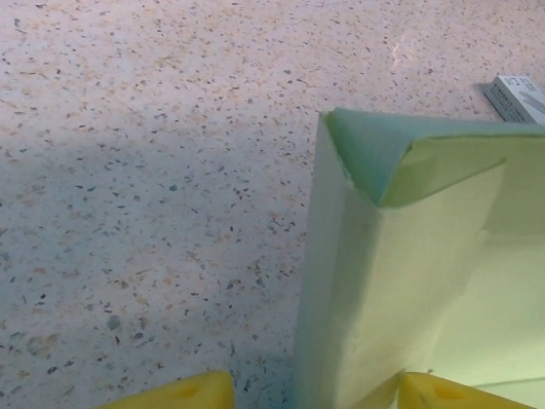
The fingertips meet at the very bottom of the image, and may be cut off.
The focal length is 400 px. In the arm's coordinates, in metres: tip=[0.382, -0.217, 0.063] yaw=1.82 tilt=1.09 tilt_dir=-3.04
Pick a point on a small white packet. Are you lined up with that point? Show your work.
Small white packet: at (526, 100)
Spot straight below the gripper: (315, 393)
Error right in the image ≈ 0.151 m
Error up in the image ≈ 0.206 m
Image right, in the arm's axes = (cos(yaw), sin(yaw)) = (cos(1.82), sin(1.82)) = (-0.247, 0.969)
Image up, in the arm's axes = (-sin(yaw), cos(yaw)) = (-0.969, -0.247)
Move = error right × image right + error up × image up = 0.151 × (-0.247, 0.969) + 0.206 × (-0.969, -0.247) = (-0.237, 0.095) m
New position = tip + move = (0.382, -0.217) + (-0.237, 0.095) = (0.145, -0.122) m
Distance to move = √((-0.237)² + 0.095²) = 0.255 m
Lined up (within 0.02 m)? 0.255 ≥ 0.02, so no
